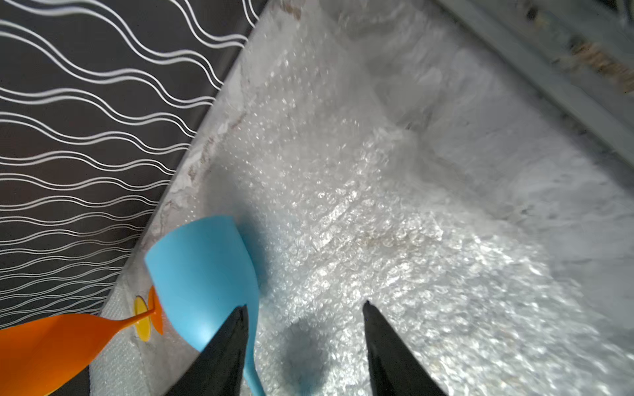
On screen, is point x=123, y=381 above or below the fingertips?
below

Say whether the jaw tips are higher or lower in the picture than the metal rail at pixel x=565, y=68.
lower

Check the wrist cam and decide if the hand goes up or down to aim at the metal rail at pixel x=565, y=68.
up

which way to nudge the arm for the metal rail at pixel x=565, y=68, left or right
right

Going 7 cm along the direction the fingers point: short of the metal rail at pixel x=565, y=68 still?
nope

